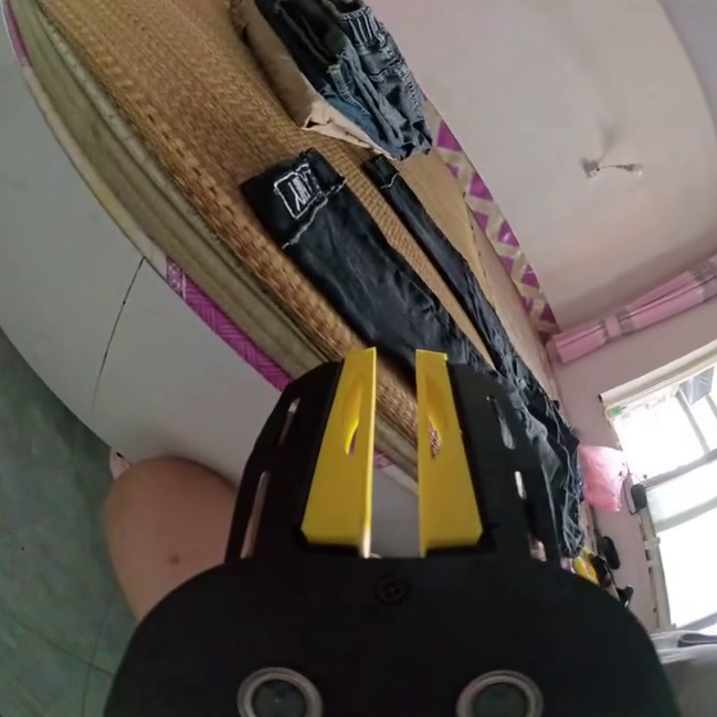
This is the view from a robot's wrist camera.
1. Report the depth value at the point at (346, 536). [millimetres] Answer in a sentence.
Along the camera's viewing axis, the point at (346, 536) is 63mm out.
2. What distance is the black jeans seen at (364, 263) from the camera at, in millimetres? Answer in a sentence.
The image puts the black jeans seen at (364, 263) at a depth of 273mm.
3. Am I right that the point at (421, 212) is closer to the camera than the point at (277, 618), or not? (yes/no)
No.
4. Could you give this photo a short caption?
A black and yellow gripper reaches toward clothes laid out on a bed in a bright room.
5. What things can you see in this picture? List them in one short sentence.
I can see a gripper with yellow jaws, dark pants, folded clothes, a woven mat on a bed, a person's bare knee, a green floor, a pink curtain and a window.
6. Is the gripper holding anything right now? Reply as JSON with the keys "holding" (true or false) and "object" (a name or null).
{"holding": false, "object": null}
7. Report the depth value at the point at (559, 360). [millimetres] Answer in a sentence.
The range from the camera to the point at (559, 360) is 2063mm.
